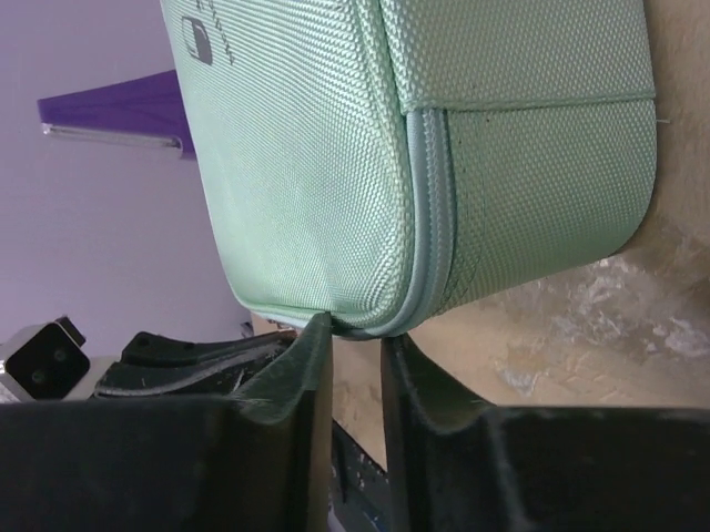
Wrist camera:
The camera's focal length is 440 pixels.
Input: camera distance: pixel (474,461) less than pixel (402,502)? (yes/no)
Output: Yes
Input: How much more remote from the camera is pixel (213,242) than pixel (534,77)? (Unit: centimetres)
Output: Around 59.9 cm
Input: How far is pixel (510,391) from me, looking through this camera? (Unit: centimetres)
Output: Around 20.6 cm
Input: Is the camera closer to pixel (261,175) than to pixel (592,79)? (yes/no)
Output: No
